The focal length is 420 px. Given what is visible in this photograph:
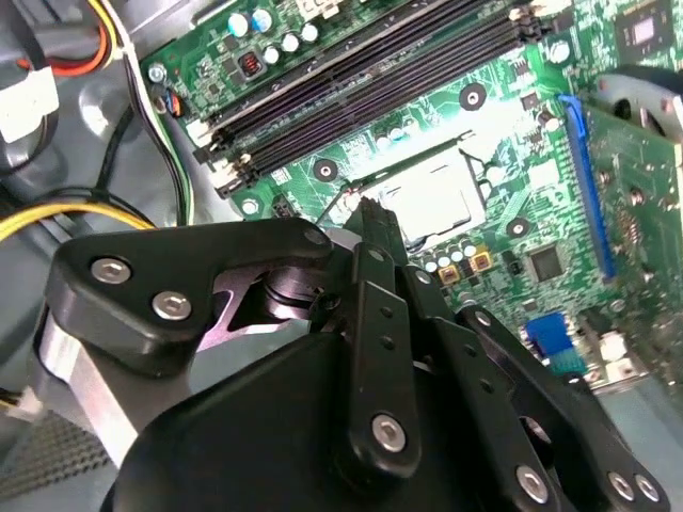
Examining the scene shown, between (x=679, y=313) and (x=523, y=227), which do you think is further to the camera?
(x=523, y=227)

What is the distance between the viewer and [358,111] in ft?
0.615

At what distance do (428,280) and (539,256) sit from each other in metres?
0.132

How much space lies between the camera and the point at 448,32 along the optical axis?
0.173 meters

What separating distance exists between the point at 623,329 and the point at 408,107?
177mm

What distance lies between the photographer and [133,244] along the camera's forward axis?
0.081 metres

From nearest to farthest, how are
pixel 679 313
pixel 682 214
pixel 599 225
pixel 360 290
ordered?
pixel 360 290
pixel 682 214
pixel 679 313
pixel 599 225

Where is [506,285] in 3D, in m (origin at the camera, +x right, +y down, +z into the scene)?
(0.096, 0.018, 0.243)

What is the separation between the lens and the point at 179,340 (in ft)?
0.226

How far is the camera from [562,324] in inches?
9.68

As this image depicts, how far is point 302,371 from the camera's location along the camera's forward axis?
76 millimetres

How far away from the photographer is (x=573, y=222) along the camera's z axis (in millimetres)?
222

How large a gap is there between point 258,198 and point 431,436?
16.3cm

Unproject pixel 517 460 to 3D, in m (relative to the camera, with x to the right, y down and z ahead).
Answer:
(0.029, 0.034, 0.069)

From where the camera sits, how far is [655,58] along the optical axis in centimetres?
17.9

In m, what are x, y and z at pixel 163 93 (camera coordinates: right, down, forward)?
(-0.076, -0.069, 0.179)

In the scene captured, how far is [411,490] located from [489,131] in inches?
6.78

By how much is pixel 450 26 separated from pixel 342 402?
16.3 cm

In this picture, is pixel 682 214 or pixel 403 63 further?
pixel 403 63

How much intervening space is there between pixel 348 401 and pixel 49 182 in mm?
229

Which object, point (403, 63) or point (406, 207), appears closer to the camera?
point (403, 63)

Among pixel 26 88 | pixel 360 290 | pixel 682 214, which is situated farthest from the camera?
pixel 682 214

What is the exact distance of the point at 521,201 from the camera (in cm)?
21.5
